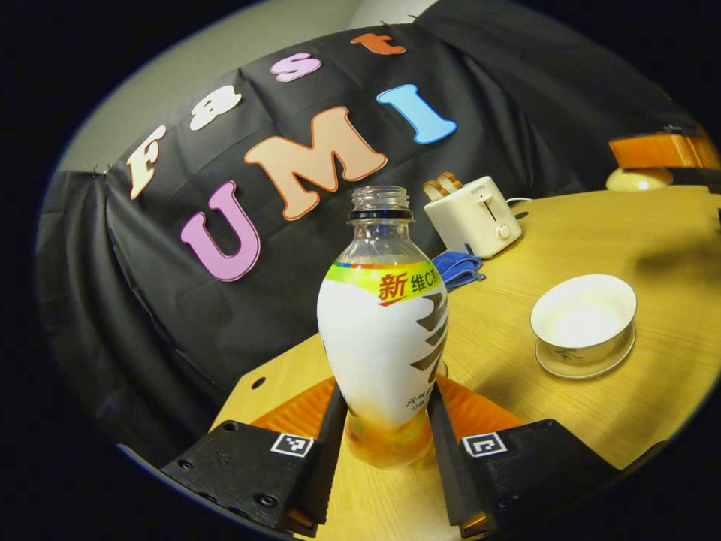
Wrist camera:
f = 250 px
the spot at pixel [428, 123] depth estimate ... 64.9 centimeters
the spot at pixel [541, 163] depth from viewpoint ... 62.8 centimeters
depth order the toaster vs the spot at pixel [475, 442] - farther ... the toaster
